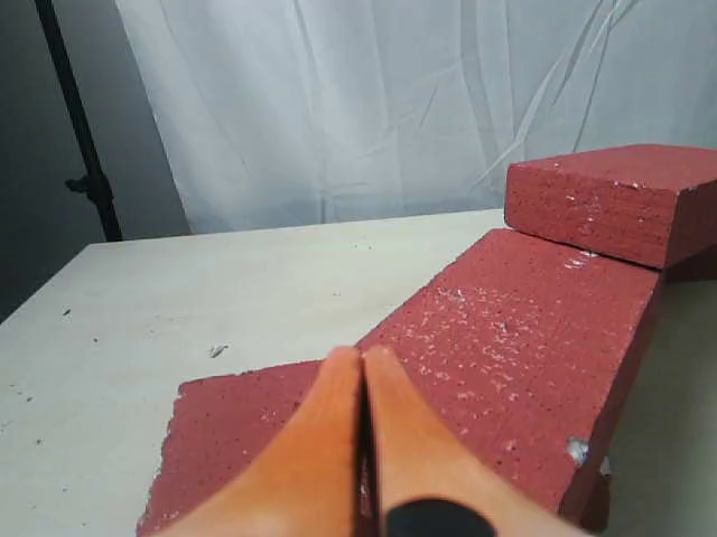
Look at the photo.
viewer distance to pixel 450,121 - 0.719 metres.
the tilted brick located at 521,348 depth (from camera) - 0.280 metres.
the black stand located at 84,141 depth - 0.746 metres.
